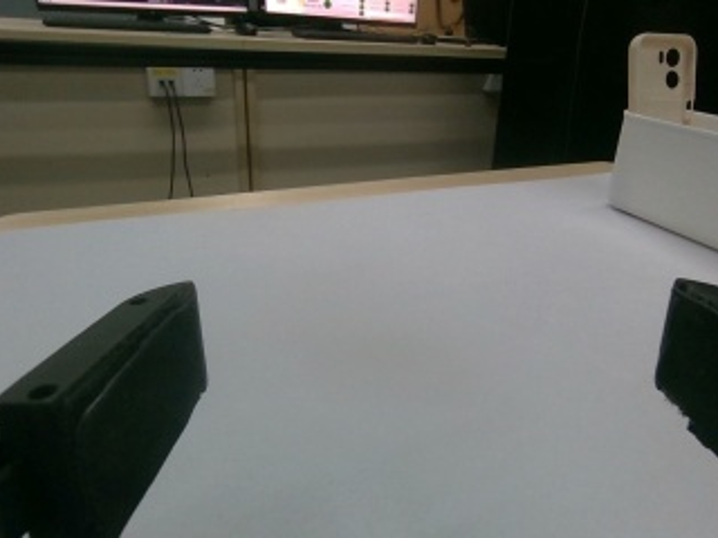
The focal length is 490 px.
[request] I want to know how far the point at <463, 167> is from the camera. Use feet. No need to be exact. Reply in plain English.
[reply] It's 6 ft away.
[request] From the camera, how far is the point at <519, 135>? Use feet. No need to be exact. Reply in plain English.
[reply] Roughly 5 ft from the viewpoint.
[request] Which is nearer in depth, the point at <665, 160> or the point at <396, 137>? Reply in plain English.
[reply] Closer: the point at <665, 160>
